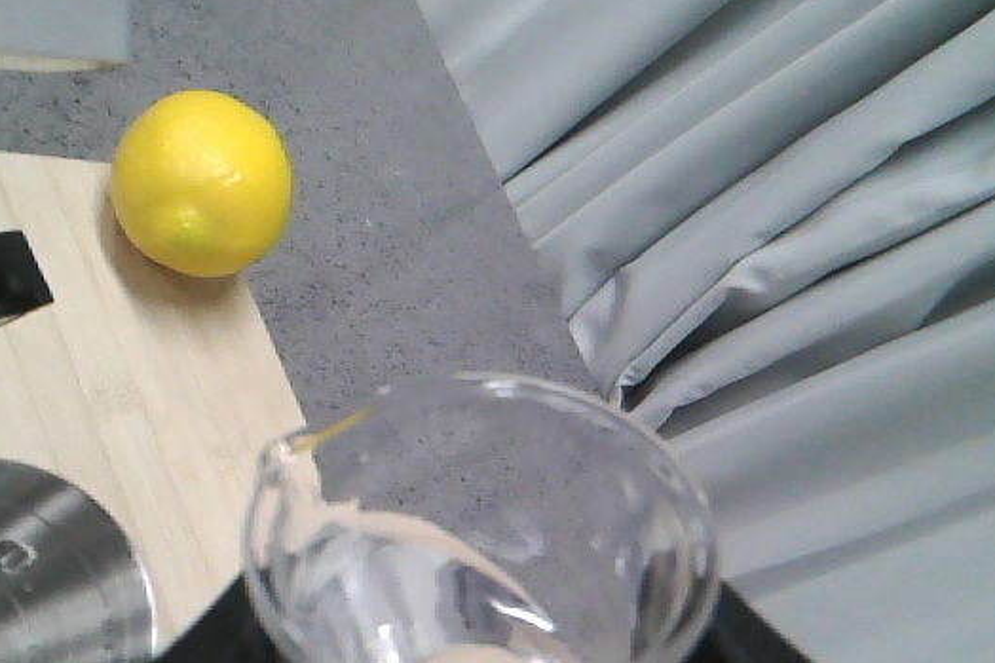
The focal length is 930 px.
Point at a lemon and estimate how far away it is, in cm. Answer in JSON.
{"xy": [200, 179], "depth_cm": 32.6}
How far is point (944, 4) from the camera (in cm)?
54.9
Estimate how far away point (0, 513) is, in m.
0.160
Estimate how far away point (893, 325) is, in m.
0.585
